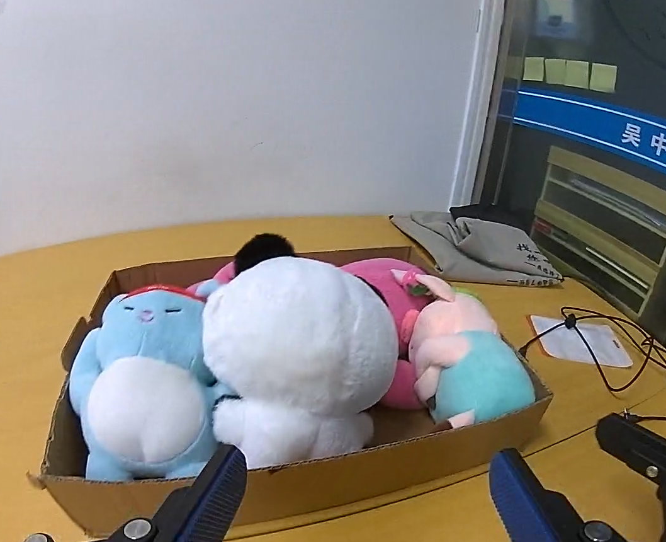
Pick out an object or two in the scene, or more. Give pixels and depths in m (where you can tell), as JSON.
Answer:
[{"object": "shallow cardboard box", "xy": [396, 470], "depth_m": 0.275}, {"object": "folded grey cloth bag", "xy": [481, 249], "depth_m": 0.749}, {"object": "white panda plush", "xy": [302, 356], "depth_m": 0.256}, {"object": "teal outfit", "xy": [469, 362], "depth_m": 0.318}, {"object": "blue plush", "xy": [145, 375], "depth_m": 0.264}, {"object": "pink plush", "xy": [378, 280]}]

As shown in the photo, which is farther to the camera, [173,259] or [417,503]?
[173,259]

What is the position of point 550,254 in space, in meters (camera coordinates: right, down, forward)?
(0.573, -0.065, 0.918)

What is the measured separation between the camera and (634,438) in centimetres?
11.6

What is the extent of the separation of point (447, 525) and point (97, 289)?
2.097 ft

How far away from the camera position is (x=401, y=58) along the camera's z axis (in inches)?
34.80

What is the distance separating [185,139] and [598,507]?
98.9 cm

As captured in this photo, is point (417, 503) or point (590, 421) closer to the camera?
point (417, 503)

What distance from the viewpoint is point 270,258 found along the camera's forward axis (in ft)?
1.000

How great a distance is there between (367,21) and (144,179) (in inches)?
25.47

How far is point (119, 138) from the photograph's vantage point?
764 mm

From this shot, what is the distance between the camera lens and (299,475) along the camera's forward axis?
0.241 metres

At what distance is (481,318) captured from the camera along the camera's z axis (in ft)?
1.211

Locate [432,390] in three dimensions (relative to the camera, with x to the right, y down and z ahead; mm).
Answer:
(93, 110, 341)

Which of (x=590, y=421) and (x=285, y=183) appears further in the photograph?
(x=285, y=183)

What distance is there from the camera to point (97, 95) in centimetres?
69.9

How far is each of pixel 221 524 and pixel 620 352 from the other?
0.682 m

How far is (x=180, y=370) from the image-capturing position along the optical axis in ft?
0.940
